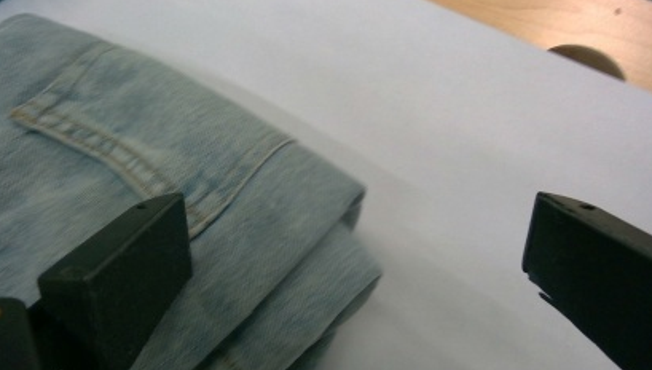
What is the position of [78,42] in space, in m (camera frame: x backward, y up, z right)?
(-0.145, 0.061, -0.105)

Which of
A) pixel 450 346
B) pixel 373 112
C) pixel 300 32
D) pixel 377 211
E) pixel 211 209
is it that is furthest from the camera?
pixel 300 32

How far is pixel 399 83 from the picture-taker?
184 mm

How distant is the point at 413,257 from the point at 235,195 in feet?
0.27

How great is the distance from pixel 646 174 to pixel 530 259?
0.372ft

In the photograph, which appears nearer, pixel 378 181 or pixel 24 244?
pixel 24 244

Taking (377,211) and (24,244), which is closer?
(24,244)

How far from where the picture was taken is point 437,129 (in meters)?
0.17

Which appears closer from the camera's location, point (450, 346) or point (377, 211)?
point (450, 346)

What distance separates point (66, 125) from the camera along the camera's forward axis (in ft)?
0.42

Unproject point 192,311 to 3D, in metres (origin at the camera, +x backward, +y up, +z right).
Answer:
(-0.082, -0.030, -0.032)

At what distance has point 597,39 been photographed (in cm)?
21.2

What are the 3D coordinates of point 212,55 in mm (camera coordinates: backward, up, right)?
(-201, 76, -66)

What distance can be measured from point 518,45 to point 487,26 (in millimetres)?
21

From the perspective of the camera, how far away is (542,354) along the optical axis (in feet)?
0.43

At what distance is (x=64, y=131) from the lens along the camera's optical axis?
129 millimetres

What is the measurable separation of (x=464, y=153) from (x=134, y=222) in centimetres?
14.3

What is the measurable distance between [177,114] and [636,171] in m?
0.20

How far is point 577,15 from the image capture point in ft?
0.73

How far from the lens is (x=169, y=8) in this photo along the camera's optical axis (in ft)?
0.72

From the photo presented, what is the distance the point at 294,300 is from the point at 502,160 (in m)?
0.12

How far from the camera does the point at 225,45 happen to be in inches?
8.00

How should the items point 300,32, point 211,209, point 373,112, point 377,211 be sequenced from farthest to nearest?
point 300,32
point 373,112
point 377,211
point 211,209
